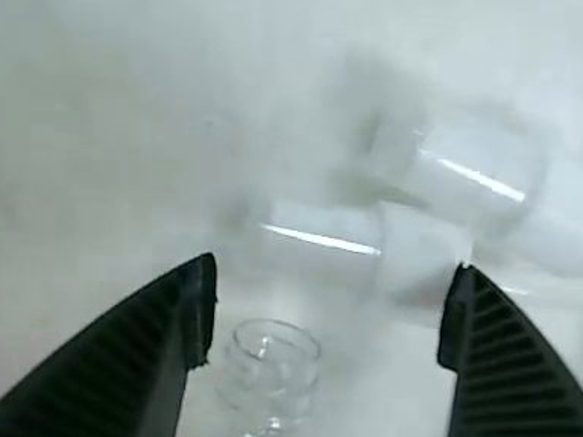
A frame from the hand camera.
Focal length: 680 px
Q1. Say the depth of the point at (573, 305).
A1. 16.7 centimetres

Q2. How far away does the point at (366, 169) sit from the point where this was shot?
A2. 15.6 centimetres

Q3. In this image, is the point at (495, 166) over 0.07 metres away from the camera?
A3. Yep

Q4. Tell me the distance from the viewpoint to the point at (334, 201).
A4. 15.8 centimetres

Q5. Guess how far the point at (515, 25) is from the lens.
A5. 14.8 centimetres

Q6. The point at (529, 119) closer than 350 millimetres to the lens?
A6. Yep

